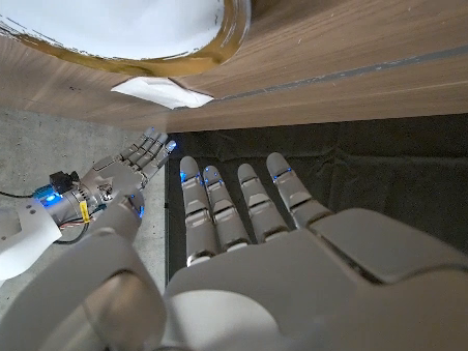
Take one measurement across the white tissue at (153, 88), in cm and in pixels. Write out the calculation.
True size: about 15.7 cm
Edge pixels: (127, 80), (203, 104)
Size in the image = sqrt((203 - 127)^2 + (104 - 80)^2) = 80 px
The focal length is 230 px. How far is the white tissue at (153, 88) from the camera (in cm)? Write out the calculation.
Distance from the camera = focal length * true size / size in the image = 230 * 15.7 / 80 = 45.1 cm
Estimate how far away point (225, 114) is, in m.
0.576
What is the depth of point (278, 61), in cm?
27.9
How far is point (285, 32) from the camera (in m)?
0.220
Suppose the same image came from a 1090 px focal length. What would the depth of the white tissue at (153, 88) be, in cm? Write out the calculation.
Distance from the camera = focal length * true size / size in the image = 1090 * 15.7 / 80 = 213.9 cm
